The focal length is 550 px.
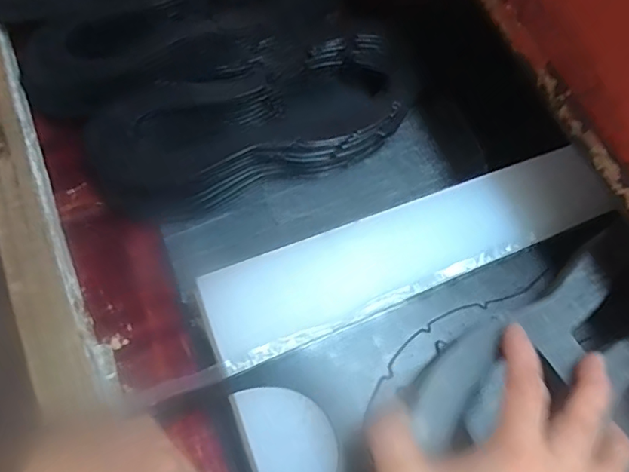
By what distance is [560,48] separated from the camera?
298 mm

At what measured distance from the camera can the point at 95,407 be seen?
0.330 m

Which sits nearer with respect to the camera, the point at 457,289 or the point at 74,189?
the point at 457,289

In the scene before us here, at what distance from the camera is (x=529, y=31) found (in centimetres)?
31.2

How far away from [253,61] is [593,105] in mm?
231

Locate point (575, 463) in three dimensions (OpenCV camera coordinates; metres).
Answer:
(0.114, 0.099, 0.241)

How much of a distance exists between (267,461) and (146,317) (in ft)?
0.442

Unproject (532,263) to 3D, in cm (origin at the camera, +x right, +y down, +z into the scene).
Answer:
(13.3, 1.7, 33.7)

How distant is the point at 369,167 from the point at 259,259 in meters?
0.118

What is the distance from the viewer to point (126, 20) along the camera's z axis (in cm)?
38.5

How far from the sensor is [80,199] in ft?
1.293

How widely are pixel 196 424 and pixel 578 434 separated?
215 mm

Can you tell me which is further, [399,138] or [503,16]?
[399,138]

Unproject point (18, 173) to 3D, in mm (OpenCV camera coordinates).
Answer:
(-203, -43, 378)

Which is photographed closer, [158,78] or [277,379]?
[277,379]

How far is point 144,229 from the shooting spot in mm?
375

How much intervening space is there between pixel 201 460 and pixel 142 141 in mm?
209

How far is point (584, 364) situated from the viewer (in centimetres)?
27.9

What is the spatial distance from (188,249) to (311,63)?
16.0cm

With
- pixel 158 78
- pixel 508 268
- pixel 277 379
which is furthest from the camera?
pixel 158 78

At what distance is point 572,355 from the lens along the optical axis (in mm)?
285

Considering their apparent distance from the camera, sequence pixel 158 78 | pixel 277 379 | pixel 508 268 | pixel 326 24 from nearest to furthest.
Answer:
pixel 277 379 → pixel 508 268 → pixel 158 78 → pixel 326 24

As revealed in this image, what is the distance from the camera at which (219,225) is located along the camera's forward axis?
0.383 meters
